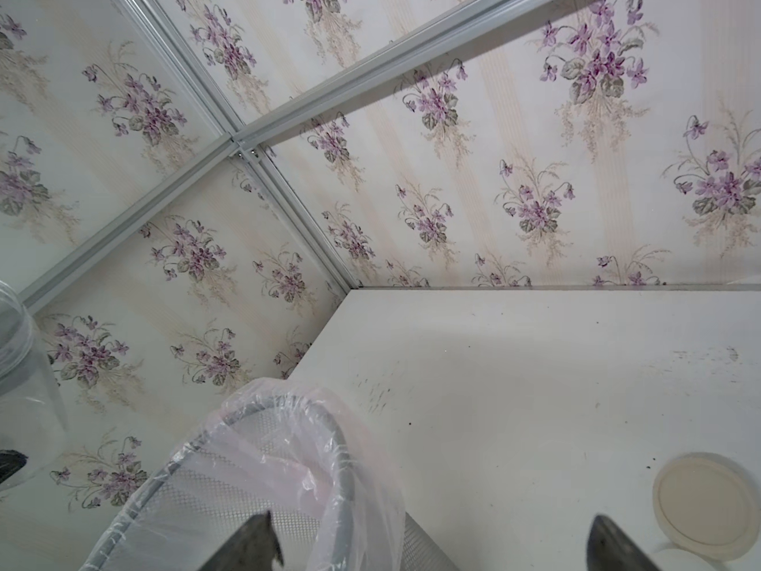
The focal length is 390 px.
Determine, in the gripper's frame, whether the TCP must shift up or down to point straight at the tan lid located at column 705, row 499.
down
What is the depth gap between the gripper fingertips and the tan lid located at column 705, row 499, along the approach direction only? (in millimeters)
192 millimeters
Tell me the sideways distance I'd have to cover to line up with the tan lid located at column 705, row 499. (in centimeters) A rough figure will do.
right by 26 centimeters
